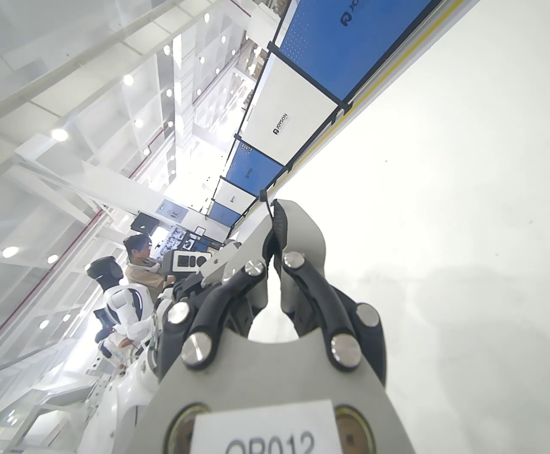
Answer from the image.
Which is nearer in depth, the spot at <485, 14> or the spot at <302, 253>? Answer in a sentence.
That would be the spot at <302, 253>.
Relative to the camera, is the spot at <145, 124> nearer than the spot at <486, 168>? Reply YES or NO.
NO.
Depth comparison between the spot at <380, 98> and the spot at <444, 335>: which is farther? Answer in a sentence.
The spot at <380, 98> lies farther out.
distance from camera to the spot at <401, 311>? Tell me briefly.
Around 17.4 cm.
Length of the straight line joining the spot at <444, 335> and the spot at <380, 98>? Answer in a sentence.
I get 42.6 cm.
